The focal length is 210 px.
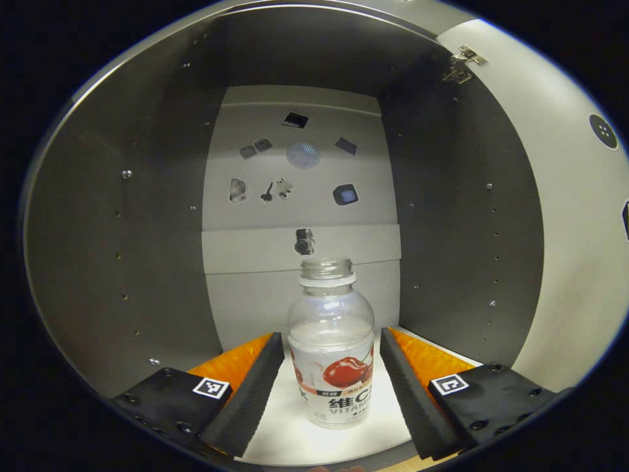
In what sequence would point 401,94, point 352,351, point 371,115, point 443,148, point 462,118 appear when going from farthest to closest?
point 371,115
point 401,94
point 443,148
point 462,118
point 352,351

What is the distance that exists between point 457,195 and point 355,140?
9.85 inches

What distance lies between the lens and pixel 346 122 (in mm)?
388

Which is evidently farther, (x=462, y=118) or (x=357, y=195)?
(x=357, y=195)

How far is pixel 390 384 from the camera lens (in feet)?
0.609

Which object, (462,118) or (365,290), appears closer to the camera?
(462,118)

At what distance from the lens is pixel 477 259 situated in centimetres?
20.2

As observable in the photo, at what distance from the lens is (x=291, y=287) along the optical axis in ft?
1.062

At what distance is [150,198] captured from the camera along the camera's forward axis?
0.520 feet

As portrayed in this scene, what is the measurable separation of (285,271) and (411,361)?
0.255 m

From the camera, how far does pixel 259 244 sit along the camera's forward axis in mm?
318

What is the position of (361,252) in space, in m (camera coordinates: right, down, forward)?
(0.081, 0.032, 0.356)

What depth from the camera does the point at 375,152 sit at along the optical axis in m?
0.396

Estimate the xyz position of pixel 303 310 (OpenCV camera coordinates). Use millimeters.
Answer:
(-8, 60, 139)

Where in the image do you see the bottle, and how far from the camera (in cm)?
[331, 347], 12.0 cm

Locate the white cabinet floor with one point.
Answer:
[303,446]

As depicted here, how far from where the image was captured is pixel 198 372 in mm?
79

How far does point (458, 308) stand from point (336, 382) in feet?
0.706

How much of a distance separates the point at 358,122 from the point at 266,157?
0.225 metres
